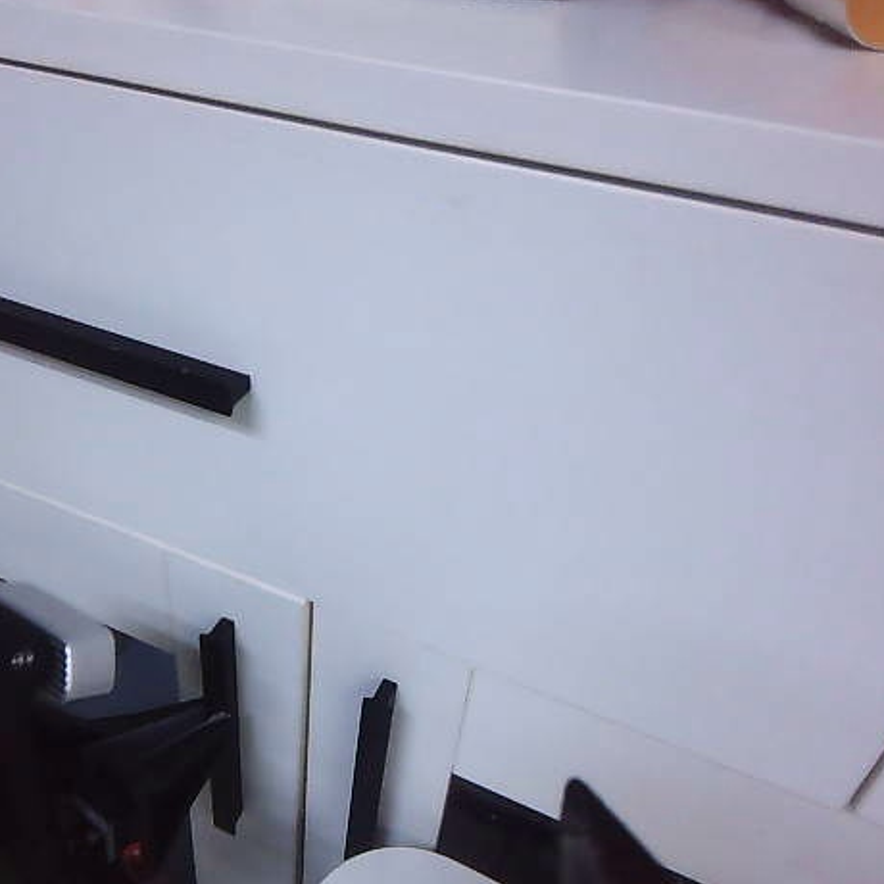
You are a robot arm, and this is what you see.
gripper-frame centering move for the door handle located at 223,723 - 0.045 meters to the left, 0.228 meters down
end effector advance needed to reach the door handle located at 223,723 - 0.209 meters
